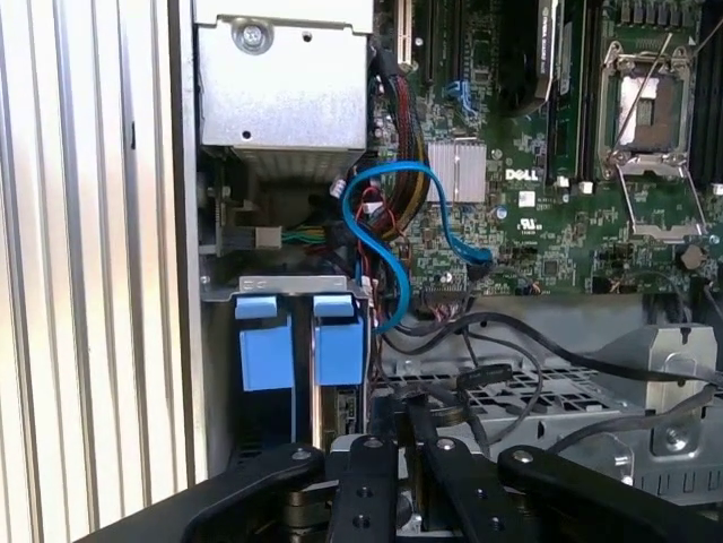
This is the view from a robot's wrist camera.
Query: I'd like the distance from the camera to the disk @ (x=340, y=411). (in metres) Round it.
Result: About 0.20m.
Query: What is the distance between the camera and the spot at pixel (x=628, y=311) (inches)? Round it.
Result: About 15in.
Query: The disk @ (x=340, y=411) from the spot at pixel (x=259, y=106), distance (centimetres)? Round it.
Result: About 13cm.
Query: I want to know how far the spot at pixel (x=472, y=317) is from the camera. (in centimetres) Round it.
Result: About 34cm.
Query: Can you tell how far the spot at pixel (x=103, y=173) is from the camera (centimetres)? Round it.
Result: About 31cm.
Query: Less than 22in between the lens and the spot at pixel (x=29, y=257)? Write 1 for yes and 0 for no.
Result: 1
